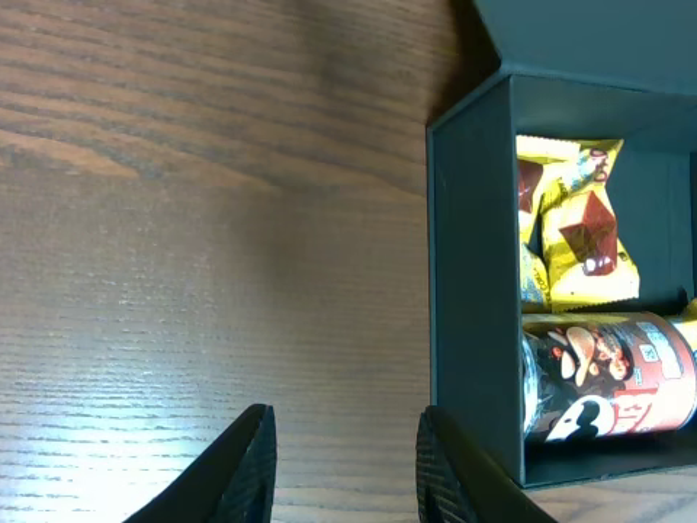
<question>Which gripper-frame move puts the fingers right at the box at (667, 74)? (Unit: cm) Answer in JSON. Use signs: + is right and down and forward.</question>
<answer>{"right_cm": 16.1, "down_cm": -5.4, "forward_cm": 17.9}</answer>
<question>Compute the up-down displacement of the dark lid from the gripper's pointing axis in the gripper frame. (Unit: cm) Answer in JSON. Positive means down.</question>
<answer>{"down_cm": -6.6}</answer>
<question>After a 43 cm push forward along its pointing axis, is the end effector still shy of the dark lid? Answer in JSON.</question>
<answer>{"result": false}</answer>
<question>What is the fingertip distance to the snack can at (612, 382)? (Unit: cm) Answer in JSON.</question>
<answer>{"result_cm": 17.7}</answer>
